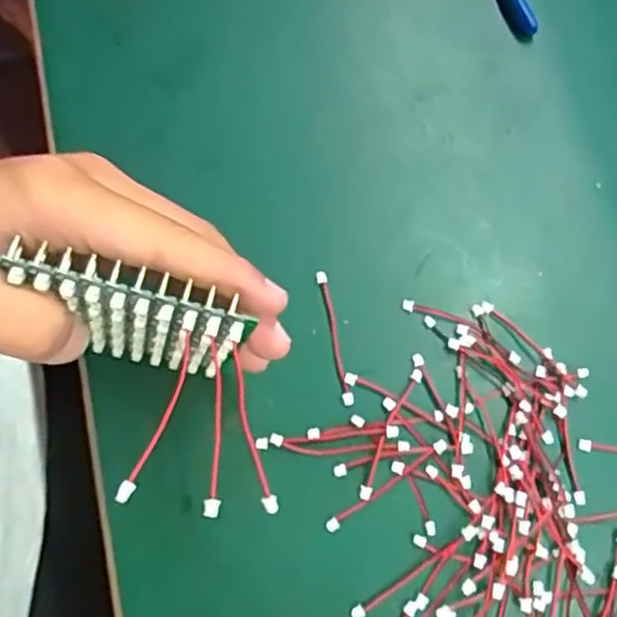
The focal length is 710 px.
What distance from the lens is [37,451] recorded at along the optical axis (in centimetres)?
44.2

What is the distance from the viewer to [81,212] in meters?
0.222

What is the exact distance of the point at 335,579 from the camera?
29.4 centimetres

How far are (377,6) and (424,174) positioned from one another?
0.094 m

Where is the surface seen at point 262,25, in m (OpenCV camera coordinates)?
(-0.023, -0.141, 0.343)

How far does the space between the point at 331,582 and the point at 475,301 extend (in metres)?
0.130

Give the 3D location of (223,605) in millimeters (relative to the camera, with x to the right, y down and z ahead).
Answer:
(-32, 114, 296)

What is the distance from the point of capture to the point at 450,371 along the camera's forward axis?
1.011 feet

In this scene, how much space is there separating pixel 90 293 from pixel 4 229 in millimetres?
32

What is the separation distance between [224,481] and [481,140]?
7.49 inches

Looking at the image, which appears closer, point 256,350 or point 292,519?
point 256,350

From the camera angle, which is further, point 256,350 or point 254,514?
point 254,514

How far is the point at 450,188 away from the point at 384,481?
0.133m

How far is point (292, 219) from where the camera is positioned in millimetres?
326

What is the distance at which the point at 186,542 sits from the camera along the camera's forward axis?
11.81 inches

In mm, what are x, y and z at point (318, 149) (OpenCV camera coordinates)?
(5, -76, 332)

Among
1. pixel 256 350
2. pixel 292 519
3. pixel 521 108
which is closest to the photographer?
pixel 256 350

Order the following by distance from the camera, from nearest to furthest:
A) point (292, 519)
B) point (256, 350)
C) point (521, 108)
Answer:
point (256, 350)
point (292, 519)
point (521, 108)

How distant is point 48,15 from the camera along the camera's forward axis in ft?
1.121

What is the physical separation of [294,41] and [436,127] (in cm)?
8.3

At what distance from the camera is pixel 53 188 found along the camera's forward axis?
8.66 inches

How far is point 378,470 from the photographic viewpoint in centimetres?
30.0

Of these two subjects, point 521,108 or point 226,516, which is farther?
point 521,108
